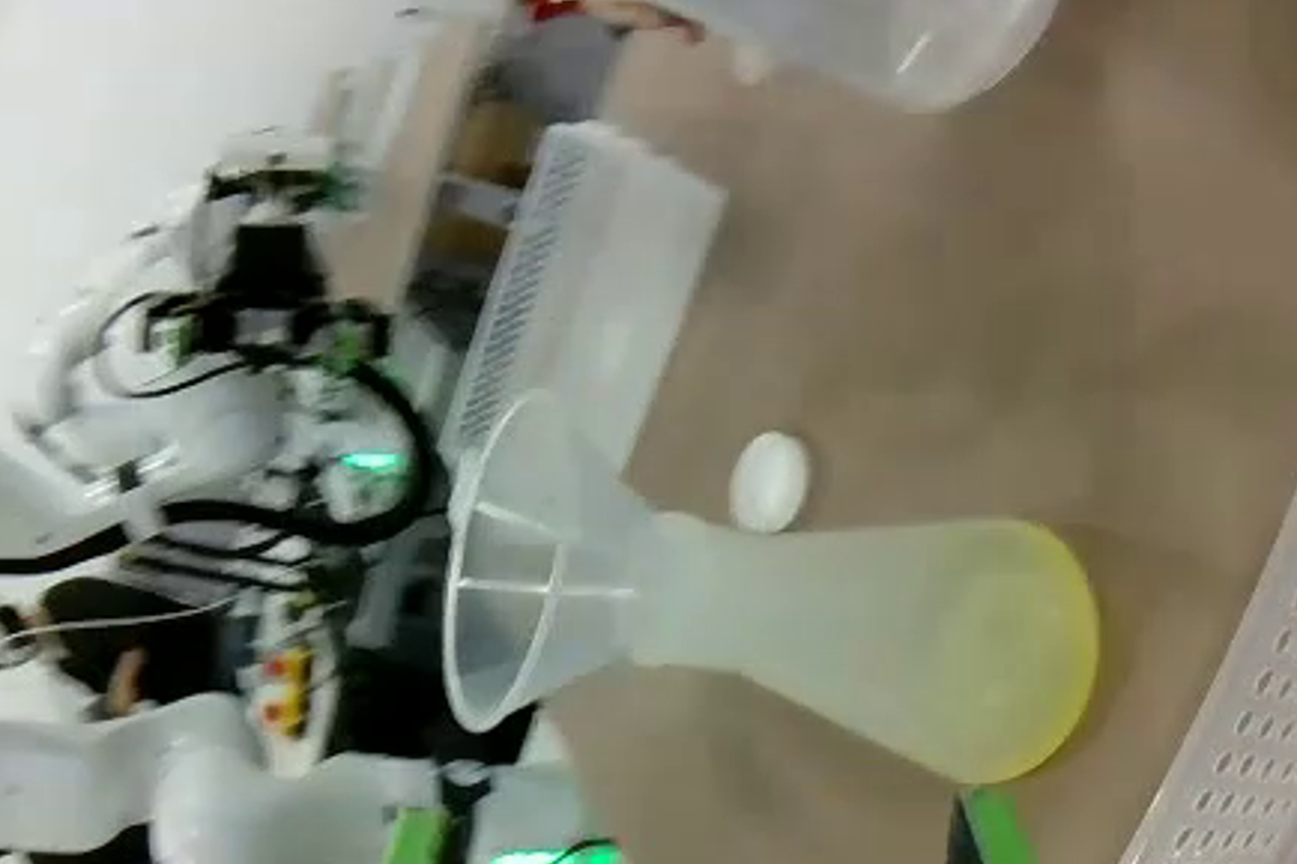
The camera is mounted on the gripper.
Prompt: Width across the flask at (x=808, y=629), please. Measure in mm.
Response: 72 mm

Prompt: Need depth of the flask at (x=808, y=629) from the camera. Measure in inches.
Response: 13.1 in

